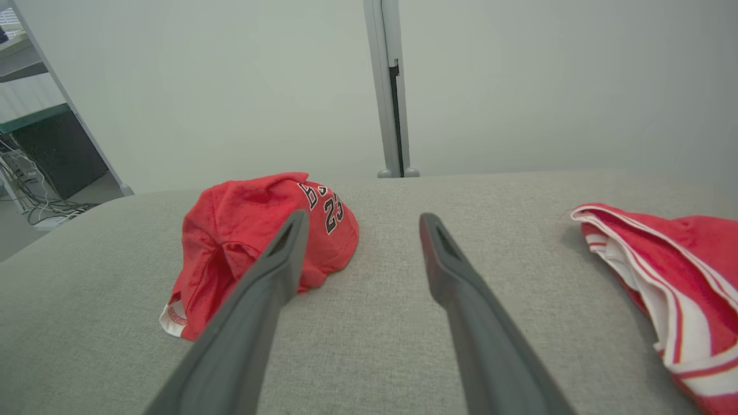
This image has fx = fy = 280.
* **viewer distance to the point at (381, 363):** 19.2 centimeters.
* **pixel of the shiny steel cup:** Can't see any shiny steel cup.
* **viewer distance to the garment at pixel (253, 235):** 20.3 centimeters.
